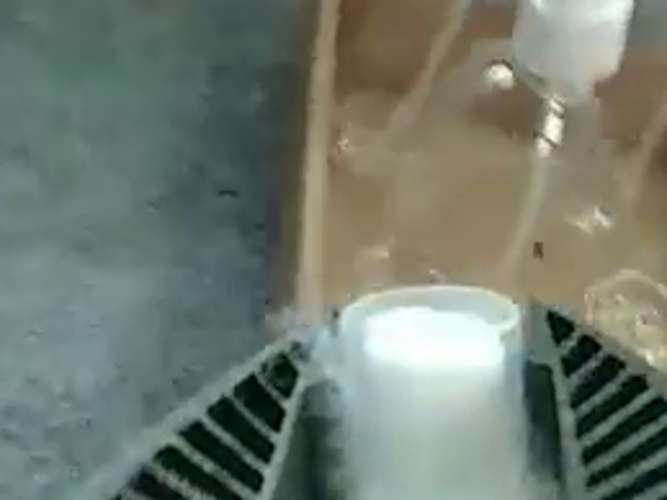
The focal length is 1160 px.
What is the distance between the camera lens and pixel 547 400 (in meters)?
0.121

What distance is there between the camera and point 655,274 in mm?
363

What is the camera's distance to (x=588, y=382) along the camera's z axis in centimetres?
11.7

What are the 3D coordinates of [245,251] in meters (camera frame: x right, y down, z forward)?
(-0.024, 0.000, 0.326)

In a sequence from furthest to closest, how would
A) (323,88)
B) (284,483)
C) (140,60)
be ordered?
(140,60) → (323,88) → (284,483)

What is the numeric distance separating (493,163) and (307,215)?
0.318ft

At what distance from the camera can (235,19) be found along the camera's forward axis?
37.9 centimetres

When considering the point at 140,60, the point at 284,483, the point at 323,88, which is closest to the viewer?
the point at 284,483

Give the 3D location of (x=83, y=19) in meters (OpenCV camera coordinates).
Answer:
(-0.076, -0.071, 0.361)

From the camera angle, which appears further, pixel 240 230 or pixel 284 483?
pixel 240 230

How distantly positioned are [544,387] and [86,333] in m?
0.195

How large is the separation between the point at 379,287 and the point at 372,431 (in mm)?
206

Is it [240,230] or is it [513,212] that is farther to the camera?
[513,212]

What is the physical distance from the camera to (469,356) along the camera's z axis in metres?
0.121

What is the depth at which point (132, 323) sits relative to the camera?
0.994ft

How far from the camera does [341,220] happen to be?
0.339m

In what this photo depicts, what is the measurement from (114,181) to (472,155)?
0.373 feet

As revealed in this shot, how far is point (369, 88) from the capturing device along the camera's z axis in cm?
36.5

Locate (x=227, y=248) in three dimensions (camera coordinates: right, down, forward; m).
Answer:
(-0.029, 0.000, 0.324)

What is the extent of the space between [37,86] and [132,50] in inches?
1.30

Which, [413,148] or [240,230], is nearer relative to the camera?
[240,230]

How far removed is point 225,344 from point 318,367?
0.602 feet

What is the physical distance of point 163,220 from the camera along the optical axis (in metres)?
0.325
